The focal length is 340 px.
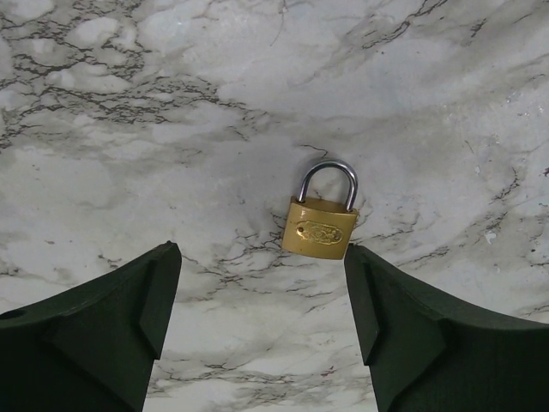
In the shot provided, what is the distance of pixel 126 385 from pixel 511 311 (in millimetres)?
232

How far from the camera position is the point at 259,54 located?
0.505ft

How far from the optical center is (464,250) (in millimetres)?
198

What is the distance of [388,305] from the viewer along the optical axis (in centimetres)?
9.6

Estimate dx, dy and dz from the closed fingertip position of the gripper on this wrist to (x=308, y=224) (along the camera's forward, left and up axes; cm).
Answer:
(3.3, -2.3, 1.1)

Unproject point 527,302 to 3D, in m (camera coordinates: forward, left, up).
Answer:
(0.214, -0.161, -0.059)

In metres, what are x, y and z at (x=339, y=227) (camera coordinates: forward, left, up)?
(0.183, -0.034, -0.010)

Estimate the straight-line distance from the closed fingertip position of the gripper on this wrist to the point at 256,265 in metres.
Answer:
0.067

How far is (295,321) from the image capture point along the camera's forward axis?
235 mm

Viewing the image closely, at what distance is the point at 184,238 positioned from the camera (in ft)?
0.677

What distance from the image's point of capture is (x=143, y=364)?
10.9cm

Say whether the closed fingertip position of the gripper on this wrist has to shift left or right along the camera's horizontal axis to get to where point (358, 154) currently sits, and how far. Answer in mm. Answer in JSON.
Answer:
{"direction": "right", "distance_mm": 49}

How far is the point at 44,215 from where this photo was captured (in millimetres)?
205

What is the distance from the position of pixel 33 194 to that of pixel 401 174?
213 mm

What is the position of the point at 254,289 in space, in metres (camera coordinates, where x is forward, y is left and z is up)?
(0.223, 0.015, -0.053)

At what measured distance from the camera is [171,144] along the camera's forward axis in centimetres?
17.8

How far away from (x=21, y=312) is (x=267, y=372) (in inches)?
8.74

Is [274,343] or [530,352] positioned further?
[274,343]

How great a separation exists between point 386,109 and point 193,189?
0.362 feet

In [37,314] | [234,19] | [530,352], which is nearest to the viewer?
[530,352]

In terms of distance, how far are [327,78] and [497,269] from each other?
0.506 feet

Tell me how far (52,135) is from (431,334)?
0.657 ft

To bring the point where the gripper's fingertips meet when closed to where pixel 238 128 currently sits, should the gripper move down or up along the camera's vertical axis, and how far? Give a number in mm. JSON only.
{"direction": "up", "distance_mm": 61}

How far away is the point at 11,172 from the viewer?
192 mm

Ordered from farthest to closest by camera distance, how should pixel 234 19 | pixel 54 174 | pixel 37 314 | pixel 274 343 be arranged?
1. pixel 274 343
2. pixel 54 174
3. pixel 234 19
4. pixel 37 314

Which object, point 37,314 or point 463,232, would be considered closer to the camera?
point 37,314
